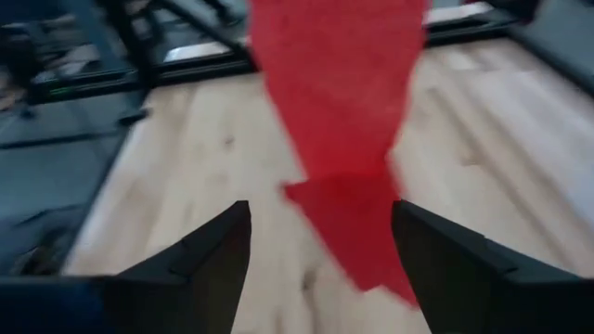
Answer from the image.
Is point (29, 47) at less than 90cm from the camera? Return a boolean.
true
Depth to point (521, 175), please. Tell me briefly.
35.4cm, roughly.
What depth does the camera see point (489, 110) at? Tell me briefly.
Looks like 44.1cm.
